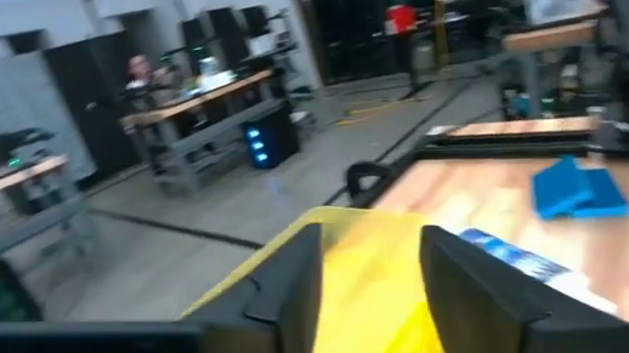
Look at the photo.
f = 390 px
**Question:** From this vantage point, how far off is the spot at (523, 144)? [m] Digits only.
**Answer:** 0.67

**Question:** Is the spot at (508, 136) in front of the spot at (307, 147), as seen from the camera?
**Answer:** Yep

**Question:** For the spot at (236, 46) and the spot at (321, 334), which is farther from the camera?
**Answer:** spot at (236, 46)

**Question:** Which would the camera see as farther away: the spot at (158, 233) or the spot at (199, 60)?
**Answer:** spot at (199, 60)

